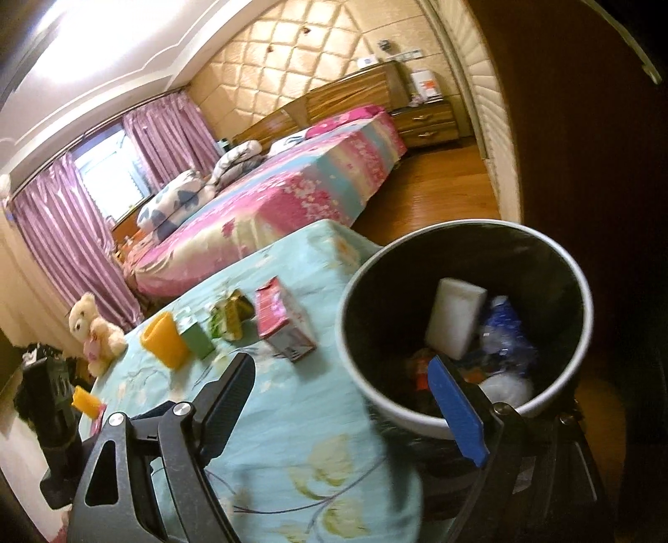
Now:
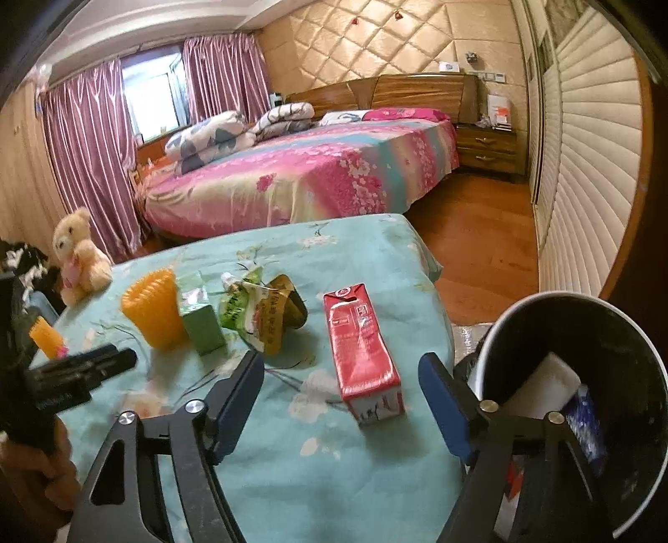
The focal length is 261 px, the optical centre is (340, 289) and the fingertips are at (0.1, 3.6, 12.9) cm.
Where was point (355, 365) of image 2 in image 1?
[268, 320]
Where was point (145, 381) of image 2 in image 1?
[169, 392]
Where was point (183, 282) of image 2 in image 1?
[179, 316]
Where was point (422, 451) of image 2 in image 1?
[328, 368]
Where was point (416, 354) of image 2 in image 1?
[326, 311]
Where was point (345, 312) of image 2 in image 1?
[266, 295]
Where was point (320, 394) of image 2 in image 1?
[269, 352]
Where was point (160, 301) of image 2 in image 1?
[165, 332]
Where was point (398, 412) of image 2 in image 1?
[310, 346]
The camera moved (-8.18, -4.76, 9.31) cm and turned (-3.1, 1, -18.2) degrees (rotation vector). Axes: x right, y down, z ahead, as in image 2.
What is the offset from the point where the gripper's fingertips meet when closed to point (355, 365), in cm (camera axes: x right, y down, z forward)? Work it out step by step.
In image 1: (268, 320)
Lens distortion: small
Corrected for the turn = (268, 320) rotated by (3.1, -1, 18.2) degrees = (259, 281)
Disparity in x = 259 - 355 = -96 px
Pixels from centre = 259 - 340 = -81 px
Depth = (focal length * move right - pixels from centre * move ahead) / disparity = (261 * (-8.18) - (-81) * 9.31) / (-96) = (-2134.98 - (-754.11)) / (-96) = -1380.87 / (-96) = 14.4 cm
Right of the camera = (x - centre x) * depth / focal length = (355 - 340) * 14.4 / 261 = 0.8 cm
Down from the camera = (y - centre y) * depth / focal length = (365 - 289) * 14.4 / 261 = 4.2 cm
Offset = (right, down, depth) - fingertips = (0.8, 4.2, 14.4) - (0.1, 3.6, 12.9) = (0.7, 0.6, 1.5) cm
Between the fingers? maybe
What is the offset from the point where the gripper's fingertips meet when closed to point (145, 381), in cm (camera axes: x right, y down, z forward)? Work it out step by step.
In image 1: (169, 392)
Lens distortion: too large to triangulate
Depth ≈ 20.0 cm
Right of the camera ≈ -20.1 cm
Down from the camera ≈ 9.5 cm
Offset = (right, down, depth) - fingertips = (-20.1, 9.5, 20.0) - (0.1, 3.6, 12.9) = (-20.2, 5.9, 7.1) cm
Between the fingers? no
